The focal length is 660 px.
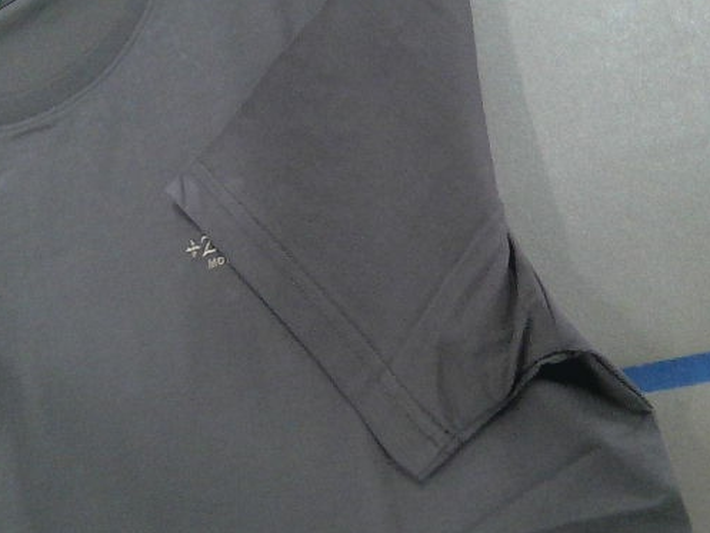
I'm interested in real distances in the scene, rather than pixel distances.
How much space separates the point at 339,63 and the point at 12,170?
0.638 ft

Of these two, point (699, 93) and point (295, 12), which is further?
point (295, 12)

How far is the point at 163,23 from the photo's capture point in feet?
1.10

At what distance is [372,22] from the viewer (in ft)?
0.96

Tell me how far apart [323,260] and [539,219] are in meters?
0.09

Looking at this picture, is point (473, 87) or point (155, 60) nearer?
point (473, 87)

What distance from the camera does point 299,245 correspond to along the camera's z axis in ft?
0.94

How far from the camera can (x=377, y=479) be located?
25.9 cm

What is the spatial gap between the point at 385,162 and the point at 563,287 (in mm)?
89

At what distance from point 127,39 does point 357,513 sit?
259mm

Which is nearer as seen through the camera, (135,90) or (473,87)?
(473,87)

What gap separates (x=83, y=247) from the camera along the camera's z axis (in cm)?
33.4

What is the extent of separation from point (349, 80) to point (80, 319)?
0.576ft

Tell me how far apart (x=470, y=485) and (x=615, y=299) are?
87 millimetres

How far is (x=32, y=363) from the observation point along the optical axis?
1.098ft

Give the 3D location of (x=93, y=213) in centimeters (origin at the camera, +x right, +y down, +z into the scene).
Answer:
(-13.2, -2.7, 33.4)

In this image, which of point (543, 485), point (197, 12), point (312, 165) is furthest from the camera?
point (197, 12)

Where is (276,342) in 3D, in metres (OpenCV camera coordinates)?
(-0.034, 0.033, 0.285)

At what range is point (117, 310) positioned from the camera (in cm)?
32.0

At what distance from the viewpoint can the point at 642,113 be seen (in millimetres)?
245

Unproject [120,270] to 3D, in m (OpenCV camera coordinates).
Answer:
(-0.115, 0.002, 0.322)

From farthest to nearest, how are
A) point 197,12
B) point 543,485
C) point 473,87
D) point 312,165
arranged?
point 197,12 → point 312,165 → point 473,87 → point 543,485

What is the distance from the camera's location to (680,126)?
9.44 inches
